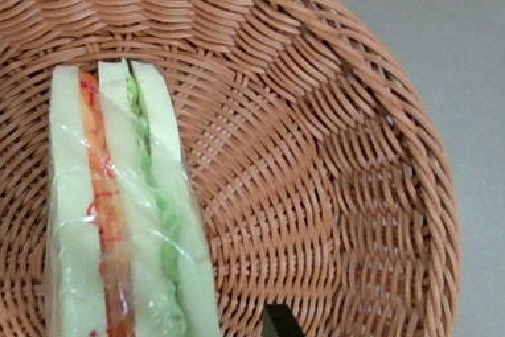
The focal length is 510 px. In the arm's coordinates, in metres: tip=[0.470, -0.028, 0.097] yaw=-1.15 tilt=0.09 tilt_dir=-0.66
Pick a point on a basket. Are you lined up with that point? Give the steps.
Basket: pixel (312, 161)
Where the gripper would land: (145, 305)
Offset right in the picture ≈ 0.083 m
Offset up in the picture ≈ 0.031 m
Picture right, in the arm's axes = (cos(yaw), sin(yaw)) = (cos(-1.15), sin(-1.15)) = (0.408, -0.913)
Picture up, in the arm's axes = (-sin(yaw), cos(yaw)) = (0.913, 0.408)
Move = offset right × picture right + offset up × picture up = 0.083 × (0.408, -0.913) + 0.031 × (0.913, 0.408) = (0.062, -0.063) m
New position = tip + move = (0.470, -0.028) + (0.062, -0.063) = (0.532, -0.091) m
Distance to move = √(0.062² + (-0.063)²) = 0.088 m
Lined up (within 0.02 m)? 0.088 ≥ 0.02, so no
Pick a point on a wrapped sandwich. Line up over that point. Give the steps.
Wrapped sandwich: pixel (130, 268)
Where the gripper would land: (145, 305)
Offset right in the picture ≈ -0.004 m
Offset up in the picture ≈ 0.016 m
Picture right, in the arm's axes = (cos(yaw), sin(yaw)) = (cos(-1.15), sin(-1.15)) = (0.408, -0.913)
Picture up, in the arm's axes = (-sin(yaw), cos(yaw)) = (0.913, 0.408)
Move = offset right × picture right + offset up × picture up = -0.004 × (0.408, -0.913) + 0.016 × (0.913, 0.408) = (0.013, 0.010) m
New position = tip + move = (0.470, -0.028) + (0.013, 0.010) = (0.483, -0.018) m
Distance to move = √(0.013² + 0.010²) = 0.016 m
Already lined up (within 0.02 m)? 0.016 < 0.02, so yes
